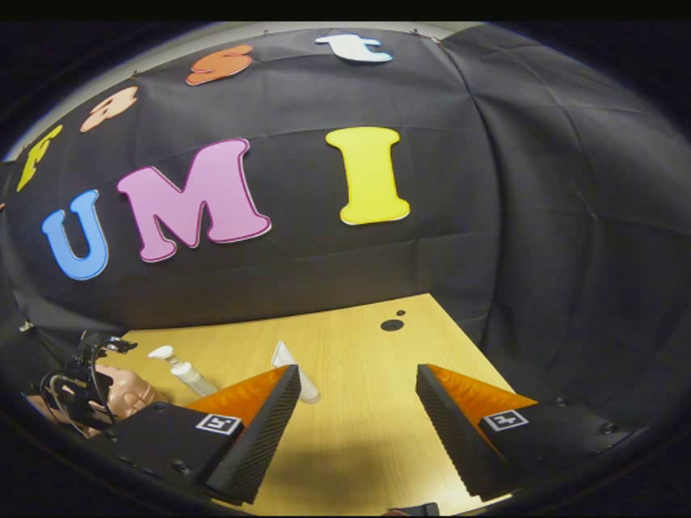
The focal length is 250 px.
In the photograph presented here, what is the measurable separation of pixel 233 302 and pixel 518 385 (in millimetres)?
926

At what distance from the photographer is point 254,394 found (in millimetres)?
94

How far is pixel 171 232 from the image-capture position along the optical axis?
1.542 feet

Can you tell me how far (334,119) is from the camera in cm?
42.8

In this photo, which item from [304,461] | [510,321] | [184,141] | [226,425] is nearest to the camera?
[226,425]

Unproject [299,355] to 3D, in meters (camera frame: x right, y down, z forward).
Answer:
(-0.095, 0.219, 0.453)

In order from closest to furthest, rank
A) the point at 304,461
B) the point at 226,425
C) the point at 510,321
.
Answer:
the point at 226,425 → the point at 304,461 → the point at 510,321

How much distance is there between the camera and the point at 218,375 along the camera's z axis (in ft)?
1.356

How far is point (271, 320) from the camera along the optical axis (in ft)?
2.020

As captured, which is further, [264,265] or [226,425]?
[264,265]

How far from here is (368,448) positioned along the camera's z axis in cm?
22.2

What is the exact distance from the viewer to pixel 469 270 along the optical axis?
608 millimetres

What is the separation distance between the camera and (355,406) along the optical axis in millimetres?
301

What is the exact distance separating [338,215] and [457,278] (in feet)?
1.210

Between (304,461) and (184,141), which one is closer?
(304,461)

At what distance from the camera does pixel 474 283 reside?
62.6 centimetres

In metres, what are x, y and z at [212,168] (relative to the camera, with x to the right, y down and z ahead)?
(-0.284, -0.234, 0.431)

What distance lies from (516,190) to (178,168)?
81.7 cm

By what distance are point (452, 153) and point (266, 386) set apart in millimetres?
596

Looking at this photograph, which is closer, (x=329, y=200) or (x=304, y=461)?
(x=304, y=461)

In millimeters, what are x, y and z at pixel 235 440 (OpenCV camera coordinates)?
(-40, 69, 54)

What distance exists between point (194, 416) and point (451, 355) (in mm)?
416

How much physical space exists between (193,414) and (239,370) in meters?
0.443
